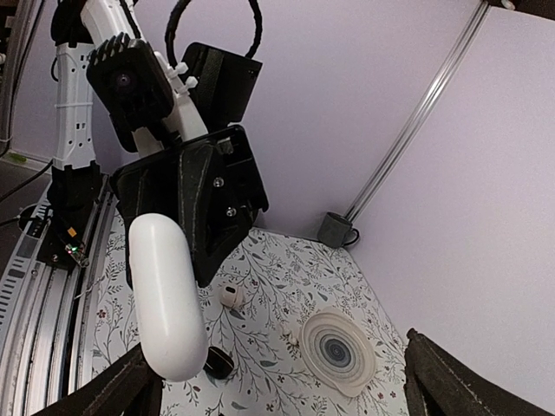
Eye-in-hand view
(1) Can you measure the surface at <27, 262> to the surface at <104, 118>? Reply in plain English.
Solution: The estimated distance from the surface at <104, 118> to the surface at <27, 262> is 0.367 m.
(2) Farther one, the surface at <521, 197> or the surface at <165, 78>? Reply in plain English.
Solution: Between the surface at <165, 78> and the surface at <521, 197>, the one that lies farther from the camera is the surface at <521, 197>.
(3) What is the distance between the surface at <79, 219> and the surface at <165, 78>, measured point to point? Reply in plain English.
Solution: A straight line from the surface at <79, 219> to the surface at <165, 78> would be 0.415 m long.
